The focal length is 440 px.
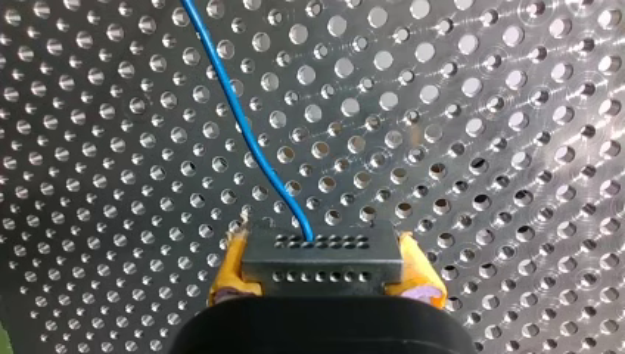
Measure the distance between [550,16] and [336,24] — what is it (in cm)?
9.7

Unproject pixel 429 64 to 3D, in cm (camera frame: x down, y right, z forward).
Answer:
(-6.1, 5.6, 21.7)

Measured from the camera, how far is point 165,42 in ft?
0.785

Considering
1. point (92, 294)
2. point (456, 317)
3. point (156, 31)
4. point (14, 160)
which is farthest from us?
point (92, 294)

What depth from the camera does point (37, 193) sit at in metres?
0.287

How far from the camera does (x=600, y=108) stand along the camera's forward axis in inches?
8.25

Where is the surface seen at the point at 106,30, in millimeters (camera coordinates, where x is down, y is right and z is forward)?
(-87, -113, 243)

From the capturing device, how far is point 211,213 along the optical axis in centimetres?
26.7

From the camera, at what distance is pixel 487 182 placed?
0.230 meters

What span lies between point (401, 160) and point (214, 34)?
118 mm

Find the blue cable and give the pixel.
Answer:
(243, 126)

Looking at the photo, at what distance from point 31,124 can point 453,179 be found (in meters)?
0.250

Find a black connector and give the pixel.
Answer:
[325,269]

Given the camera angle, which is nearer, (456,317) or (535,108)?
(535,108)

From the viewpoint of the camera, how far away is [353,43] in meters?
0.220

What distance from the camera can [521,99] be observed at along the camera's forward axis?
0.215 metres

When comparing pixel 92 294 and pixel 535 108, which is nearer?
pixel 535 108

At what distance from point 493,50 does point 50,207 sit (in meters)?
0.277

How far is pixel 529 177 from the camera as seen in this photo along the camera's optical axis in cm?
22.6
